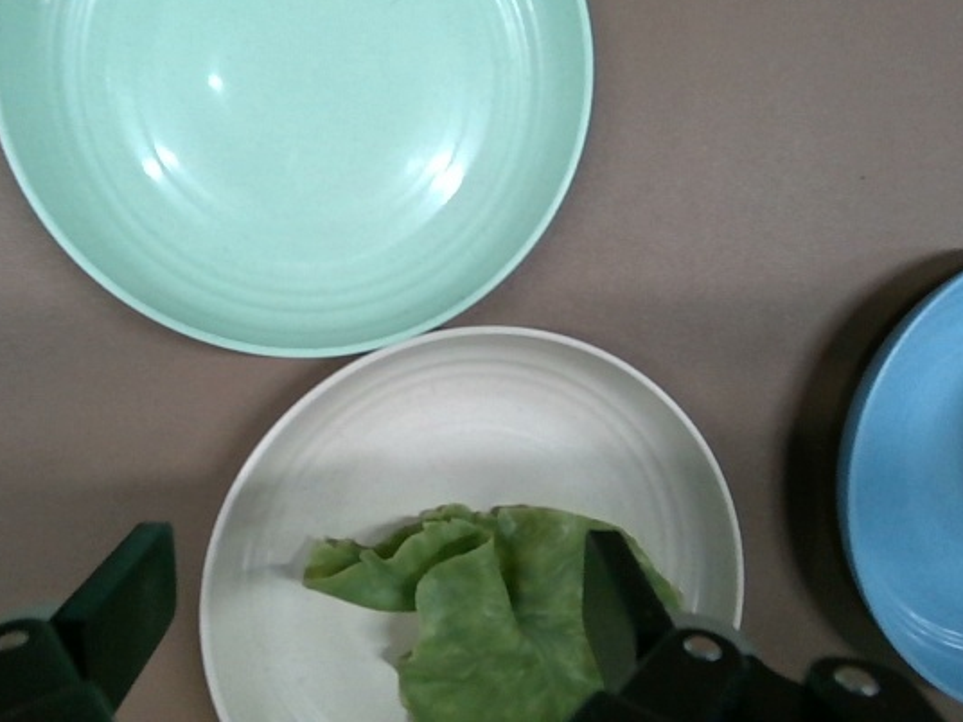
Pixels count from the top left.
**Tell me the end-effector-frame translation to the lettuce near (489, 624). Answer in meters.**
0.034m right, then 0.063m down, then 0.082m forward.

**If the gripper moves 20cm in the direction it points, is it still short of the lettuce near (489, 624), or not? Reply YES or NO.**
NO.

